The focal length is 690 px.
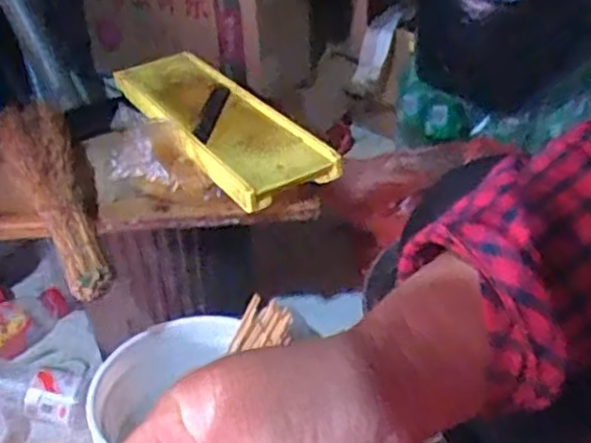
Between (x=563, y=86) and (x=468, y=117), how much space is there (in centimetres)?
14.5

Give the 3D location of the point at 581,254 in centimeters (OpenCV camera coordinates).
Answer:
(11.7, 1.3, 28.6)

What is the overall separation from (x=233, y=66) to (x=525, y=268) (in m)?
0.82

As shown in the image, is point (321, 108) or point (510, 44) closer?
point (510, 44)

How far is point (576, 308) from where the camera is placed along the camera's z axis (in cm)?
28.5

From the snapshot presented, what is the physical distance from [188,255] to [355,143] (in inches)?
19.64

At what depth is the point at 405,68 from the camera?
3.825ft

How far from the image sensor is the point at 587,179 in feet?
0.99

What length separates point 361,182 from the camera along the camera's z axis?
100.9 centimetres

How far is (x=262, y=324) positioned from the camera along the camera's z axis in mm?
658

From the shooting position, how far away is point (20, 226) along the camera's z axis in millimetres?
635

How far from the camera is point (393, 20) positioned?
1.15 m

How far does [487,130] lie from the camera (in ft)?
3.42

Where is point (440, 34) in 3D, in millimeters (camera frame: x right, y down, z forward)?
(207, -267, 993)

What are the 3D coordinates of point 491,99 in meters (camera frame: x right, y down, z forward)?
(0.308, -0.192, 1.099)

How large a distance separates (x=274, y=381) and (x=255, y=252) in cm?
73.7

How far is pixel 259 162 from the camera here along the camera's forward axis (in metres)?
0.63

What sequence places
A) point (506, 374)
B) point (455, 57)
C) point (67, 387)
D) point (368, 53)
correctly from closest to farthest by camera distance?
point (506, 374)
point (67, 387)
point (455, 57)
point (368, 53)

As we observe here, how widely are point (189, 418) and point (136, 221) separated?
0.40 metres

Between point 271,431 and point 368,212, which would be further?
point 368,212

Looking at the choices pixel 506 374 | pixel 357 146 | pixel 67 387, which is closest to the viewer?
pixel 506 374

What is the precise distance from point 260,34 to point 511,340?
843 mm

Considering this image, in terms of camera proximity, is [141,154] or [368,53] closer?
[141,154]
